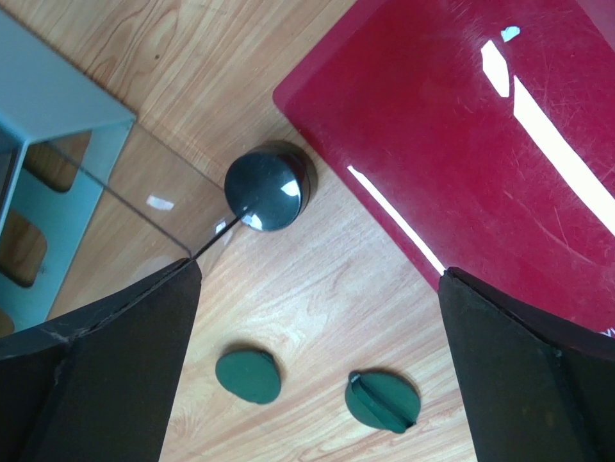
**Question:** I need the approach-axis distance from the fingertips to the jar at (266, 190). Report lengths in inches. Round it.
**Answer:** Roughly 3 in ahead of the tips.

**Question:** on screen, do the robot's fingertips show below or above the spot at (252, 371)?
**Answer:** In the camera image, the robot's fingertips are above the spot at (252, 371).

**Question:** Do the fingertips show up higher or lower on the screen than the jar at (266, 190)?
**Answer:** In the image, the fingertips appear lower than the jar at (266, 190).

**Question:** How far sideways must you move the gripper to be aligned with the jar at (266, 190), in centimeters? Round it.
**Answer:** 3 cm to the left, more or less.

